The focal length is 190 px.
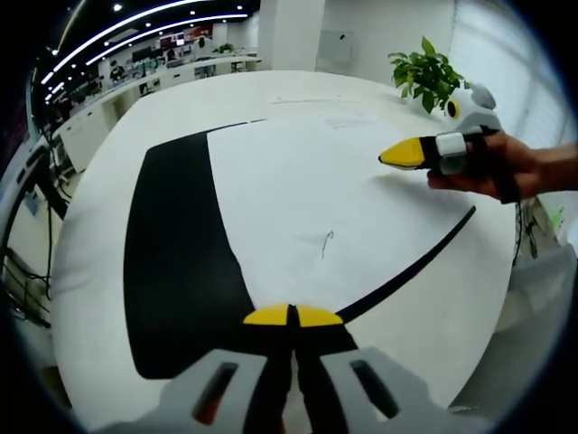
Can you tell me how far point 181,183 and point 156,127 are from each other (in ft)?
0.814

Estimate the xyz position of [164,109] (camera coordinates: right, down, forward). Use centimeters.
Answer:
(-34.5, -29.3, 37.5)

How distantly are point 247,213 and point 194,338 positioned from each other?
0.115m

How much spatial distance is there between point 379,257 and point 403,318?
0.058m

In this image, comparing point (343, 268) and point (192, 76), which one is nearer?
point (343, 268)

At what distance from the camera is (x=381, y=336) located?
11.0 cm

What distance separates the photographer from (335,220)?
0.555 ft

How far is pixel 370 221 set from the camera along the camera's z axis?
17.1 centimetres

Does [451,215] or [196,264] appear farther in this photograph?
[451,215]

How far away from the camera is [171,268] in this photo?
130 millimetres

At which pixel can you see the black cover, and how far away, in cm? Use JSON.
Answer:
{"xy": [176, 253], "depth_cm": 13.9}

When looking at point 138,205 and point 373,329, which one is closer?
point 373,329

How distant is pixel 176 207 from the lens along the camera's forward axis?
170 millimetres

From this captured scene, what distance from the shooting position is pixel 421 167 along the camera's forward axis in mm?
165

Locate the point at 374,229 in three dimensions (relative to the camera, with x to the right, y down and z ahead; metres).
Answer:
(0.077, 0.011, 0.165)

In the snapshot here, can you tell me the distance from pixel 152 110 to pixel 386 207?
62.9 centimetres

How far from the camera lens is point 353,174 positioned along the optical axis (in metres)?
0.214

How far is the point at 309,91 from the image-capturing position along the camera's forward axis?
48.3 centimetres
